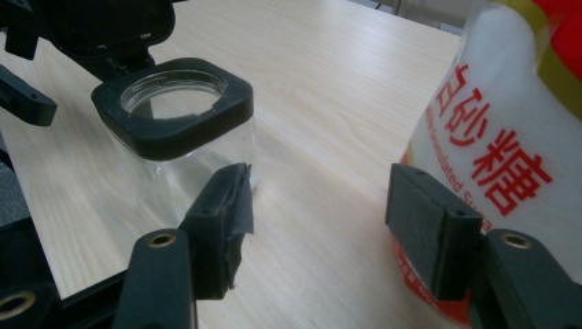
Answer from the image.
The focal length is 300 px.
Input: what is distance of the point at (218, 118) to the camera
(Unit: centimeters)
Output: The depth is 15.5 centimeters.
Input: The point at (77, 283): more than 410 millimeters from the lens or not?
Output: Nope.
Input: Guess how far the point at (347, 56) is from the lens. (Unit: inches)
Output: Depth: 16.0 inches.
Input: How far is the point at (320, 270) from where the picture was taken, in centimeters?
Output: It's roughly 18.2 centimeters from the lens.
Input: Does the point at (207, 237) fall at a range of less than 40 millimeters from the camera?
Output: Nope.
